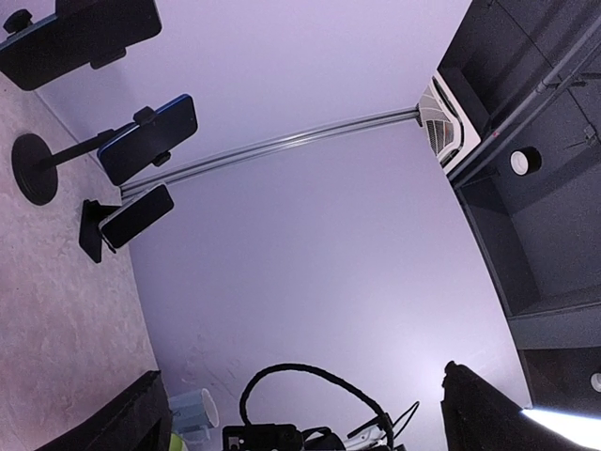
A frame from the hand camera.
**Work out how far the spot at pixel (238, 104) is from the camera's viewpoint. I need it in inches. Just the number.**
28.6

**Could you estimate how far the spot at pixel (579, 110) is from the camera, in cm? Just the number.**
171.9

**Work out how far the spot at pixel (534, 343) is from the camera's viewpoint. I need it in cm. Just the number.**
231.2

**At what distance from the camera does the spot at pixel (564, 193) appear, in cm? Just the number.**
210.8

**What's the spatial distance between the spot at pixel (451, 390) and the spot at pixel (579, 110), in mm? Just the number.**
2727

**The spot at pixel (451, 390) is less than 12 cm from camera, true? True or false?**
true

